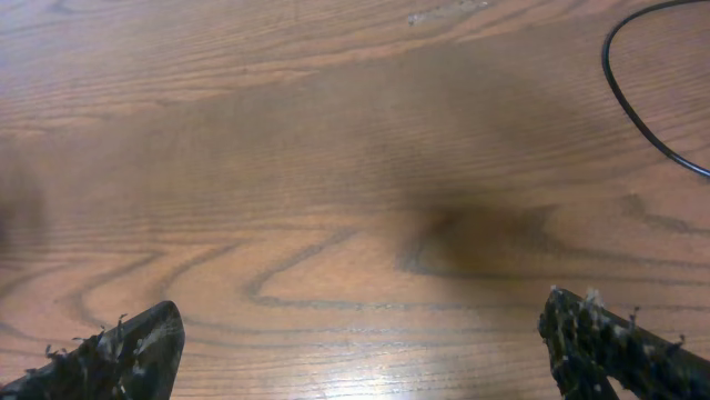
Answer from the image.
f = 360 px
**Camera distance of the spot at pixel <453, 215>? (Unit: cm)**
29.8 cm

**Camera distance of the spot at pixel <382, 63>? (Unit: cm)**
37.2 cm

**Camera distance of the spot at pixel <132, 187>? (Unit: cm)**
39.4 cm

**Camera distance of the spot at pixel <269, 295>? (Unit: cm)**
31.2 cm

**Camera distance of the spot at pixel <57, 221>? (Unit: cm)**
40.2 cm

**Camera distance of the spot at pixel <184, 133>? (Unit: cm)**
40.4 cm

